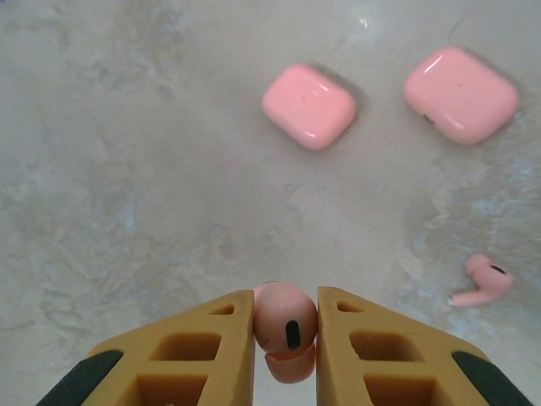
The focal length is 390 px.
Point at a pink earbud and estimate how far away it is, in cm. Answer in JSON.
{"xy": [285, 317], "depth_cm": 8.4}
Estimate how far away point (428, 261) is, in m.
0.213
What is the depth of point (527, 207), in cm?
20.7
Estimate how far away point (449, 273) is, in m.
0.208
